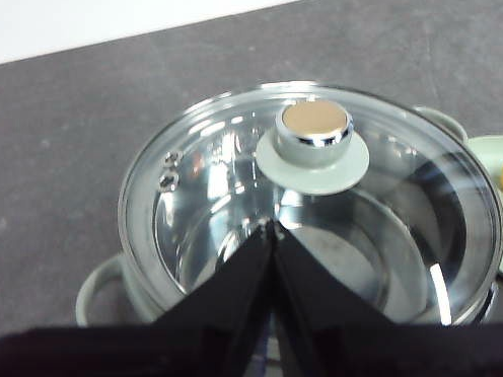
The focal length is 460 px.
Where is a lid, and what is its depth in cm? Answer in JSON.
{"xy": [424, 213], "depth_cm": 35.2}
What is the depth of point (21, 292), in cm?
40.6
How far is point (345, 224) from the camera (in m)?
0.403
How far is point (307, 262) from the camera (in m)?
0.103
